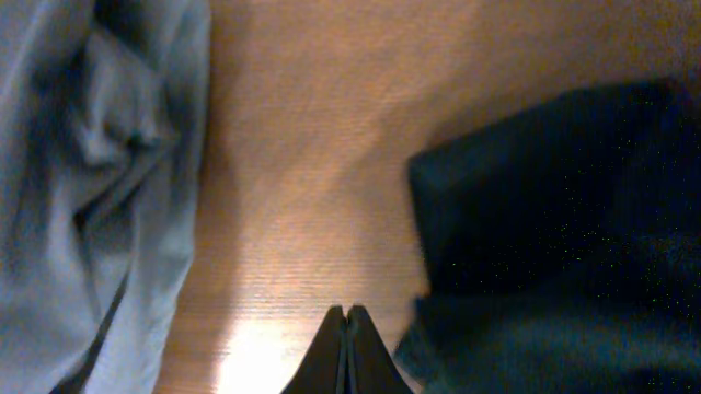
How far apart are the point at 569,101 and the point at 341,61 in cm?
8.8

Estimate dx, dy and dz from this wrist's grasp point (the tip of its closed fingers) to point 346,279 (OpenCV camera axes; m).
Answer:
(-0.001, 0.002, 0.061)

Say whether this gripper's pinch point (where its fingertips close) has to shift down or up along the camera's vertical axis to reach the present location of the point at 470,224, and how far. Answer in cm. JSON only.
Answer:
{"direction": "up", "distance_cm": 2.3}

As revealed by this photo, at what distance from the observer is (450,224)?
13.7cm

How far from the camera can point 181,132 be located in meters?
0.150

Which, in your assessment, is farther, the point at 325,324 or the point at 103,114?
the point at 103,114

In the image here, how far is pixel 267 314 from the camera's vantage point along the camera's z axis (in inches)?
6.50

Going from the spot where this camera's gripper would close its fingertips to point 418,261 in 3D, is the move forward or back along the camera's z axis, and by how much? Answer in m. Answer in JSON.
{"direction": "forward", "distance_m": 0.054}

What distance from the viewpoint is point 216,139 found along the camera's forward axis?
164mm

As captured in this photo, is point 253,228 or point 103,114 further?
point 253,228

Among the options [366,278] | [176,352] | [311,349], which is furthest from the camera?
[176,352]

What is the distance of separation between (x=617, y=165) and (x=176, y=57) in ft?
0.567

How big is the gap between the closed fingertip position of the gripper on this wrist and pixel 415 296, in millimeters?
62

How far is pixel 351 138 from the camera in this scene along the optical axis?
151mm

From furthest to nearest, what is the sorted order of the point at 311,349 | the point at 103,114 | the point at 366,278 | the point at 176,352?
the point at 176,352
the point at 366,278
the point at 103,114
the point at 311,349

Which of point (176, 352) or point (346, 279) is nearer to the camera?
point (346, 279)

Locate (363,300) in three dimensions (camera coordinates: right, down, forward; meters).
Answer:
(0.005, 0.045, 0.155)

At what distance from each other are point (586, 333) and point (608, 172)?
0.188 feet

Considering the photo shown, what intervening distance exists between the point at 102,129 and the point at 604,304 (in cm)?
18.6

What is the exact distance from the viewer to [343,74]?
0.150 m

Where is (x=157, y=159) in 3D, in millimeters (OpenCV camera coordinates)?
(-78, -16, 142)

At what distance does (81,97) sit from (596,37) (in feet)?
0.607

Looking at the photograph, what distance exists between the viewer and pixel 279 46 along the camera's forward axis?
0.154 meters

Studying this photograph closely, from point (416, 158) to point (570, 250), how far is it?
6.6 centimetres

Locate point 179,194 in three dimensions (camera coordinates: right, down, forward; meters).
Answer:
(-0.075, -0.002, 0.153)

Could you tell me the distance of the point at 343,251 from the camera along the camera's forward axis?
0.155m

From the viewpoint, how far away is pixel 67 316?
13.1 centimetres
